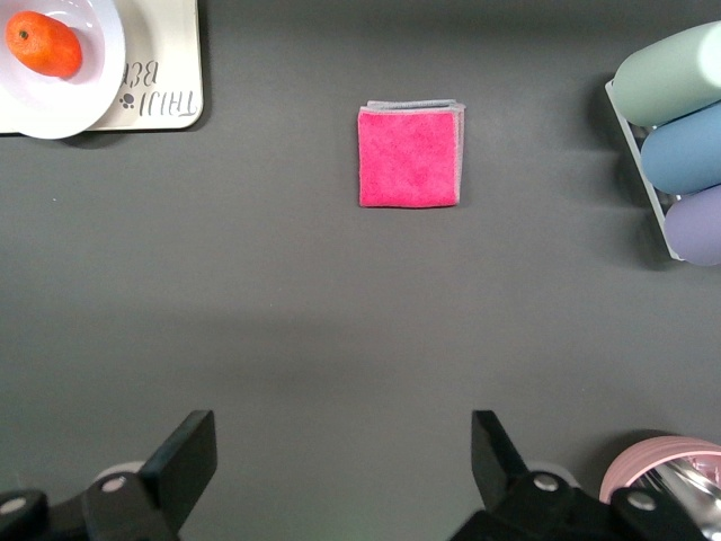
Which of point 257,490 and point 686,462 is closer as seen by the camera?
point 686,462

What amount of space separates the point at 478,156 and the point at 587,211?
145 millimetres

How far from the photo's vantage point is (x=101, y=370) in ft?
2.066

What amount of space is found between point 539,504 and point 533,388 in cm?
50.0

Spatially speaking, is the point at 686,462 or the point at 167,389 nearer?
the point at 686,462

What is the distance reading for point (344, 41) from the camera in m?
0.520

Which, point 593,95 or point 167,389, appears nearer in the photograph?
point 593,95

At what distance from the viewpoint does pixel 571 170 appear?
51.0 cm

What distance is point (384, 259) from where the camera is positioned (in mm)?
553

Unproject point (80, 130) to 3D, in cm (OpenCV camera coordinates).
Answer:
(-37.2, -18.6, 56.6)

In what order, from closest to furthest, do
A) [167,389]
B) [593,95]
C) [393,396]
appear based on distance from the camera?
[593,95]
[393,396]
[167,389]

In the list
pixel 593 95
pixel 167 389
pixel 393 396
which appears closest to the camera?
pixel 593 95

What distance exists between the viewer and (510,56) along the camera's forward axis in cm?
49.9

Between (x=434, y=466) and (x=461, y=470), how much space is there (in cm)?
3.6

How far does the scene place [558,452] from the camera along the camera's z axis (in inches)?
22.10

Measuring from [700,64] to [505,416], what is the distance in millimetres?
424

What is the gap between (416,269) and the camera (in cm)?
55.0

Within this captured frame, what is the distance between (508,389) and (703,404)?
9.18 inches

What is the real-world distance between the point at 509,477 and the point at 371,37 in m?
0.523

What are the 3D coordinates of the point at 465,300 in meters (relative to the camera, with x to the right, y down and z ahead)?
(0.127, 0.036, 0.548)

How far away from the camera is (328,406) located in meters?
0.593

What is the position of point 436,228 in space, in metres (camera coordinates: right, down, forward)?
(0.089, -0.054, 0.539)

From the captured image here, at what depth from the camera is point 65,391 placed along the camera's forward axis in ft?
2.108
